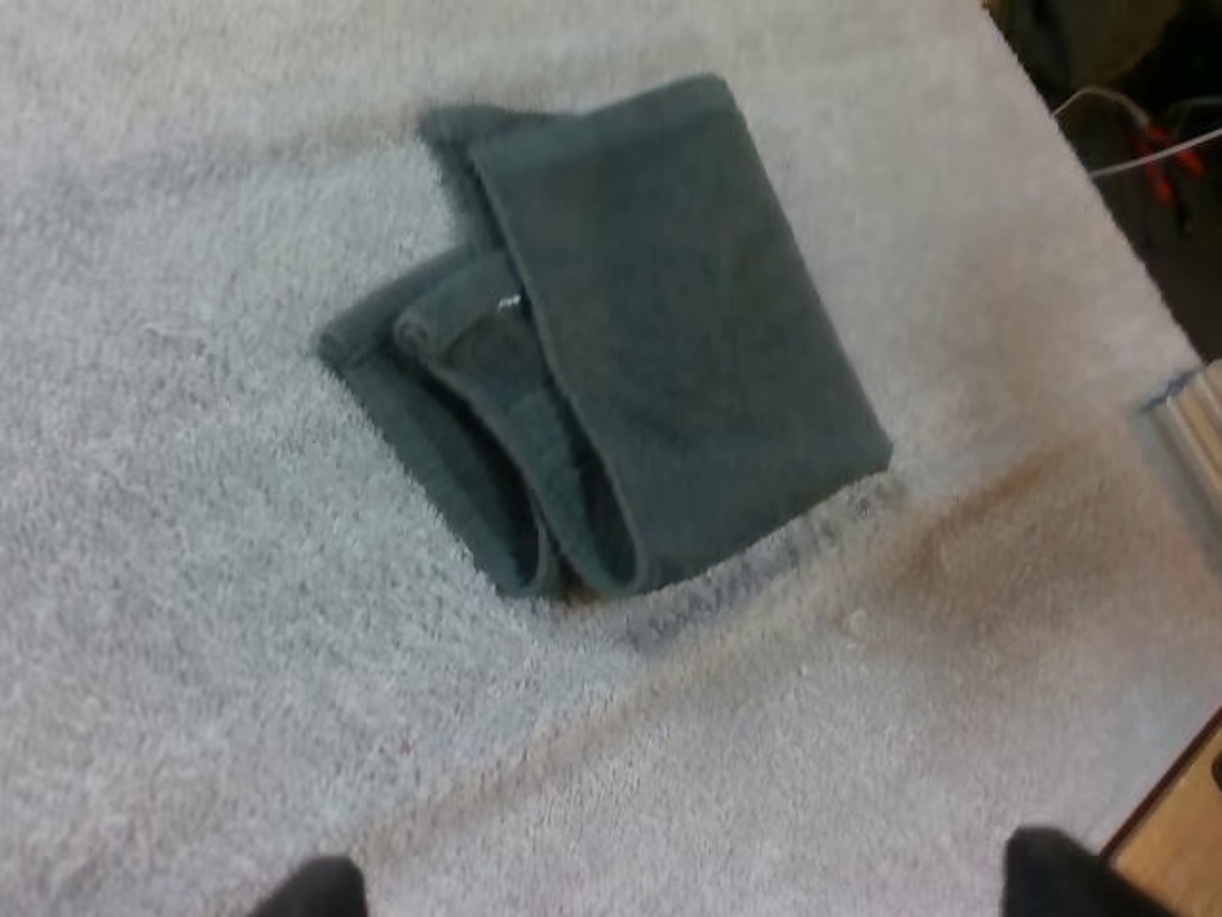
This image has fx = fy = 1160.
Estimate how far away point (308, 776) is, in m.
0.271
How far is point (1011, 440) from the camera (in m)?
0.467
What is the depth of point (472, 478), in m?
0.320
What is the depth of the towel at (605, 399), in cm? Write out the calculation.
Real size ≈ 16.1 cm
Endpoints: (475, 107), (686, 578)
Size in pixels = √((686 − 475)² + (578 − 107)²) = 516 px
Depth = focal length × real size / size in pixels = 1160 × 16.1 / 516 = 36.2 cm
